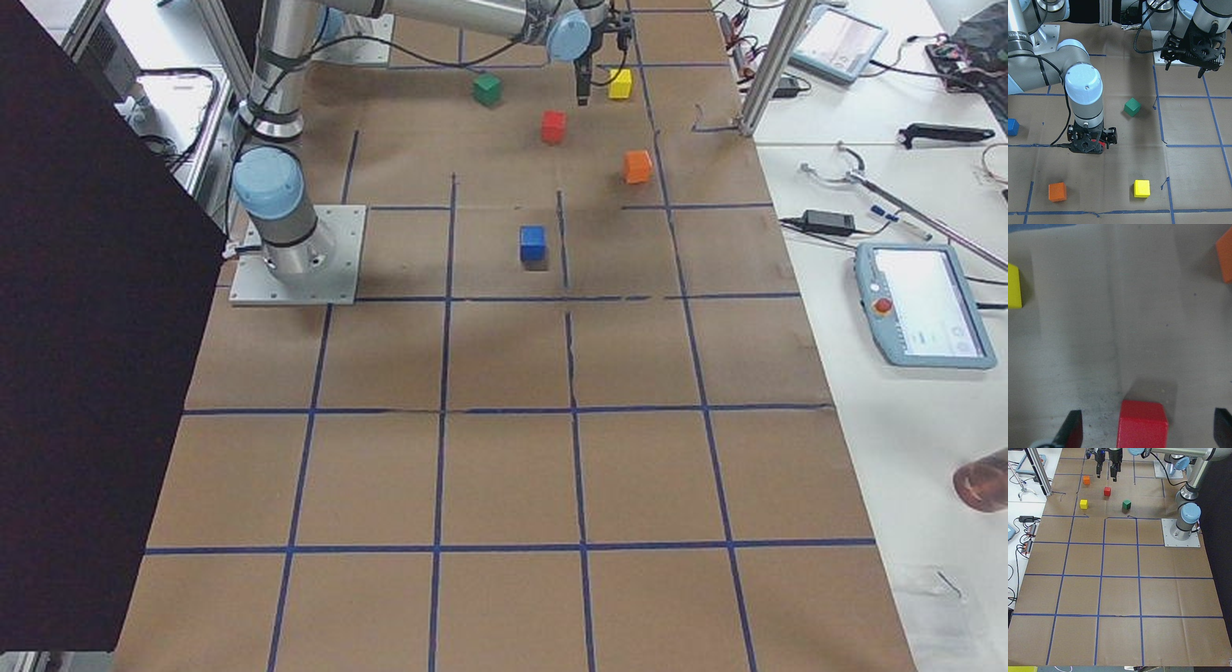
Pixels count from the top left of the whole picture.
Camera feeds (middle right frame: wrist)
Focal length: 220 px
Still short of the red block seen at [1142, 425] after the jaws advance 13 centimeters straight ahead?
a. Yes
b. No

b

